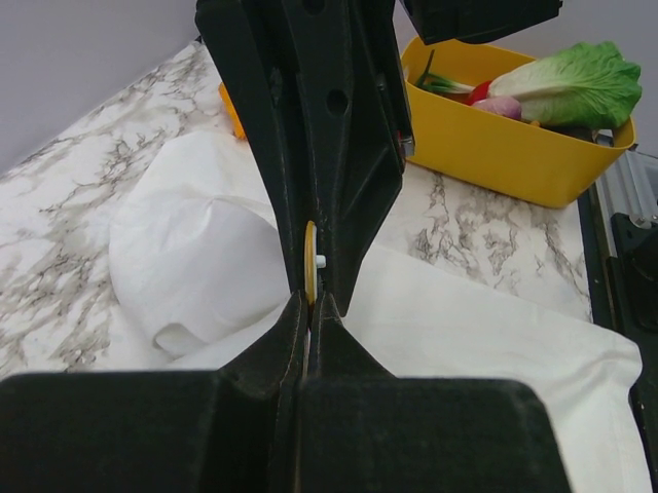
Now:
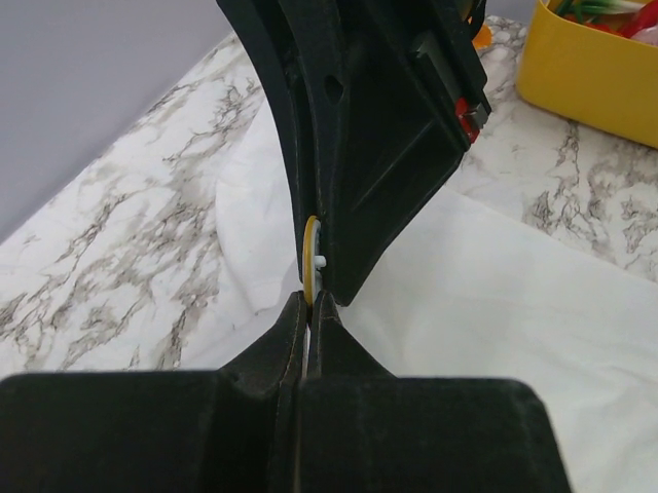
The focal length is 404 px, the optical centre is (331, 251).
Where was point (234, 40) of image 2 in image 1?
[124, 98]
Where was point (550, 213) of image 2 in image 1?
[430, 246]
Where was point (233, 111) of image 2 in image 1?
[123, 163]
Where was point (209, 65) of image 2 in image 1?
[95, 120]
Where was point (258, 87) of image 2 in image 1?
[150, 142]
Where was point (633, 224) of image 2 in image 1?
[495, 252]
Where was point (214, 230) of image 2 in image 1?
[103, 279]
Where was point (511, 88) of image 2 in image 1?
hidden
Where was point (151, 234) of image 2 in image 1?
[24, 289]
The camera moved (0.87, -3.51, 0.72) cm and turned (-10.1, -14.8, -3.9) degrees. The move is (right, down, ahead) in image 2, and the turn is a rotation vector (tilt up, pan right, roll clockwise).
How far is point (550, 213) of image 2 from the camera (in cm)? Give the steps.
In image 1: (430, 246)
Lens distortion: small
With the camera's turn undone = (430, 246) rotated by (10.1, 14.8, 3.9) degrees = (557, 181)
Disparity in y = 181 - 213 = -32 px
Pixels from centre = 181 - 251 = -70 px
Depth = (focal length · move down - pixels from centre · move ahead) / disparity = (404 · (-3.51) - (-70) · 0.72) / (-32) = (-1418.04 - (-50.4)) / (-32) = -1367.64 / (-32) = 42.7 cm
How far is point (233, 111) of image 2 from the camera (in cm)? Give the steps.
In image 1: (123, 163)
Lens distortion: small
With the camera's turn undone = (123, 163) rotated by (10.1, 14.8, 3.9) degrees = (243, 86)
Disparity in y = 86 - 111 = -25 px
Pixels from centre = 86 - 251 = -165 px
Depth = (focal length · move down - pixels from centre · move ahead) / disparity = (404 · (-3.51) - (-165) · 0.72) / (-25) = (-1418.04 - (-118.8)) / (-25) = -1299.24 / (-25) = 52.0 cm
